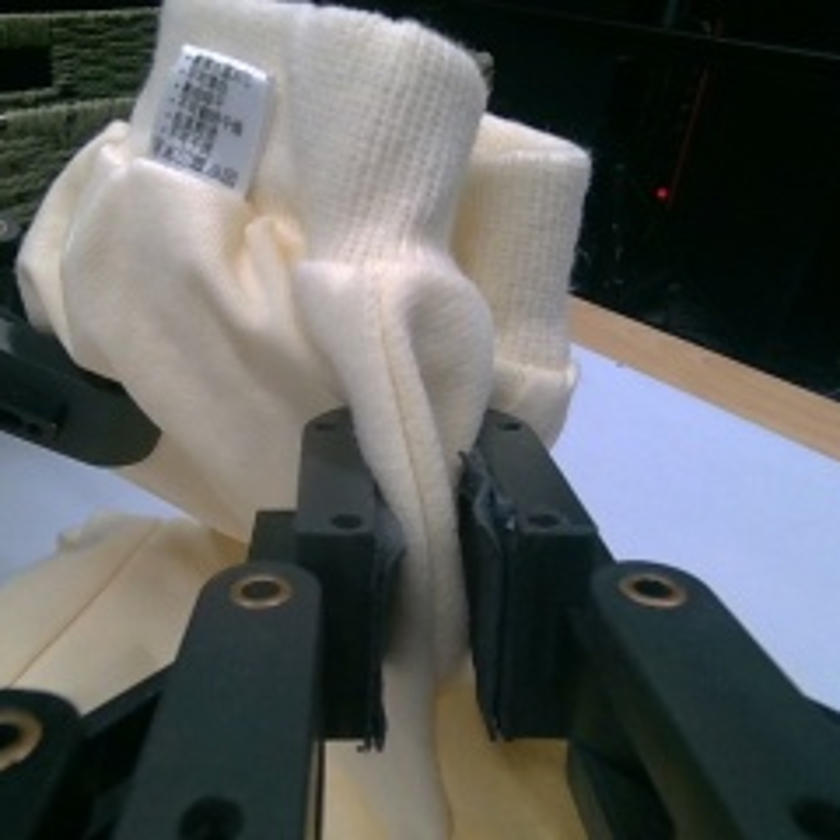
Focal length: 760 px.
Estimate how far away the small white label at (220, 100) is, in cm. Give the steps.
Real size: about 1.5 cm
Opposite edges: (194, 174), (235, 59)
Apparent size = sqrt((235 - 194)^2 + (174 - 59)^2) = 122 px
Depth = focal length * real size / apparent size = 760 * 1.5 / 122 = 9.3 cm
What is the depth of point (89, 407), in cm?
13.4
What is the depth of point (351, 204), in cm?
9.0
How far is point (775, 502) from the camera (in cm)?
30.3
